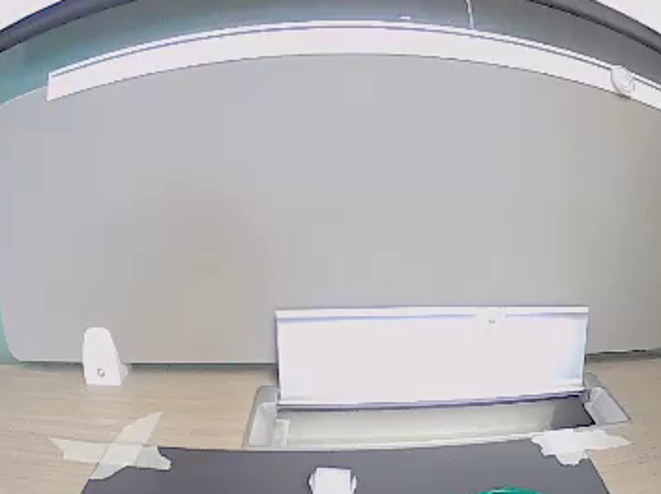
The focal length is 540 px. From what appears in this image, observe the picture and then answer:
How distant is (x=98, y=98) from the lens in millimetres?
442

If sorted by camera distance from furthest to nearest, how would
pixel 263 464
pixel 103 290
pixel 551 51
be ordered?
pixel 103 290 → pixel 551 51 → pixel 263 464

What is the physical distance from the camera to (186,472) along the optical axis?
353 mm

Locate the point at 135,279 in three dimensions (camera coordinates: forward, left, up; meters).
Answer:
(0.486, 0.187, -0.027)

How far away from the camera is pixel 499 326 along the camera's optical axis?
0.477 meters

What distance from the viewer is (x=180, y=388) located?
1.619 feet

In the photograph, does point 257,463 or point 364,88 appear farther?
point 364,88

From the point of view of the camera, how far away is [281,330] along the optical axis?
1.579ft

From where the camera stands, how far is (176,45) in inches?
16.84

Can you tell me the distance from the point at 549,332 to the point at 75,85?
0.532 metres

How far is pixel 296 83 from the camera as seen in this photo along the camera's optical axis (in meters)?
0.442

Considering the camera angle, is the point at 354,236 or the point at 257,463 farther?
the point at 354,236

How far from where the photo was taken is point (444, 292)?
1.588ft

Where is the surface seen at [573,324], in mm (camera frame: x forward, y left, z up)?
(476, -245, -69)

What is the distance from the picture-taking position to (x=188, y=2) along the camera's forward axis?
0.461 m

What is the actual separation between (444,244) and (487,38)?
213mm

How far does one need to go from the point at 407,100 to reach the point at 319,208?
0.422 feet

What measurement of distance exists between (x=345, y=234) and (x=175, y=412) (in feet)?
0.723

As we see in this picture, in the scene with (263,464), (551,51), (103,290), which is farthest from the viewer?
(103,290)

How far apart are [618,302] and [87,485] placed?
53.5 centimetres

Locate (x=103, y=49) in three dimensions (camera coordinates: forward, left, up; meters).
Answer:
(0.471, 0.241, 0.232)

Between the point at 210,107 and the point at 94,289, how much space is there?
21.5cm

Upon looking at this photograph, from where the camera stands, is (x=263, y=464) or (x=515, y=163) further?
(x=515, y=163)
